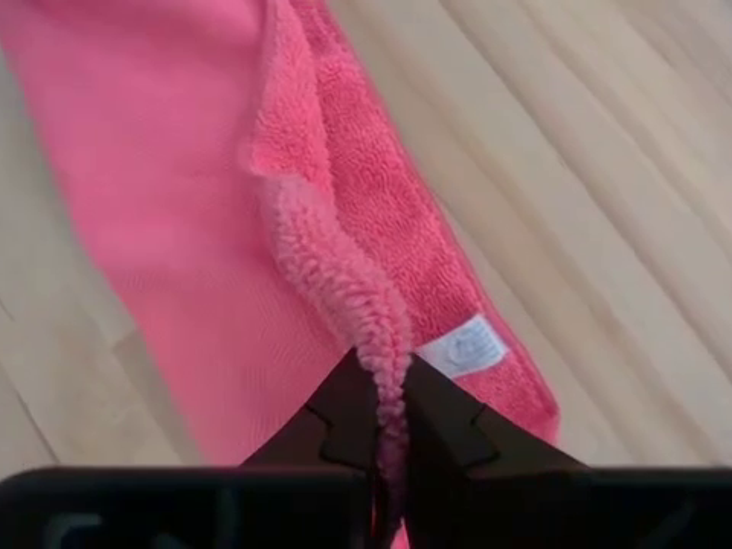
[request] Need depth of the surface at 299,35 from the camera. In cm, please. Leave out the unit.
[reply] 19.7
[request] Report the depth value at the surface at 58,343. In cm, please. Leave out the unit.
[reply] 21.0
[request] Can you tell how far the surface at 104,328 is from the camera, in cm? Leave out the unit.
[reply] 21.1
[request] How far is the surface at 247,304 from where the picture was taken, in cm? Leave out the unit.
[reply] 19.5
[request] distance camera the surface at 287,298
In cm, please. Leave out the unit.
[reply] 19.3
